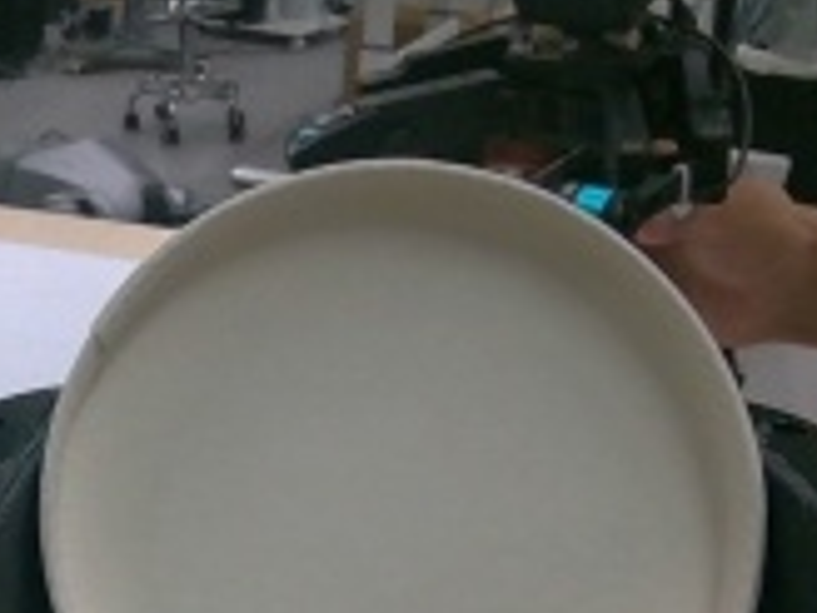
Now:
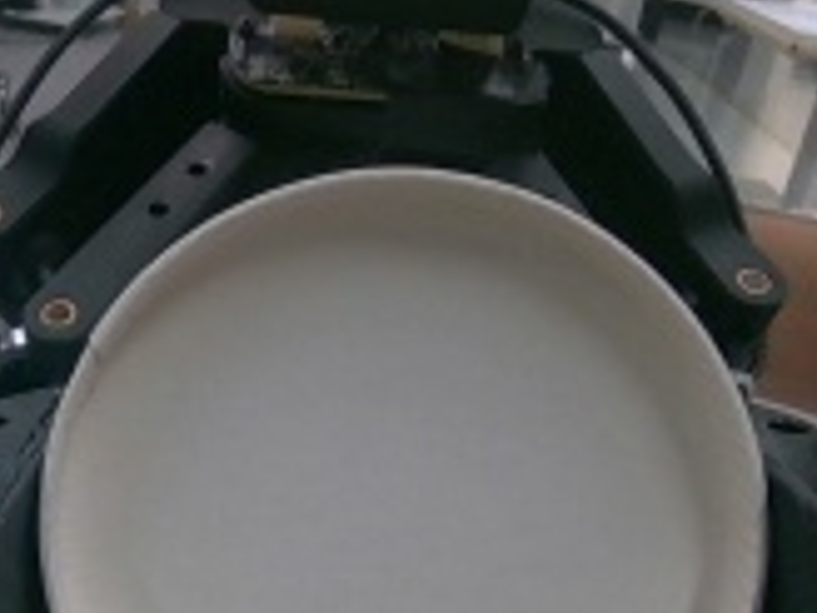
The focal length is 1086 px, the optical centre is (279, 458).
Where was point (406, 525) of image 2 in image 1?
moved
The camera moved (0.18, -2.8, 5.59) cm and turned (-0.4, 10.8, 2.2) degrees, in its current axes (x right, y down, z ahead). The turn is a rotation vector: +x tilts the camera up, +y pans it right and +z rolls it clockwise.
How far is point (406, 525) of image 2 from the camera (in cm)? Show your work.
Same point in image 1: it moved, so can't triangulate
Depth ≈ 8.0 cm
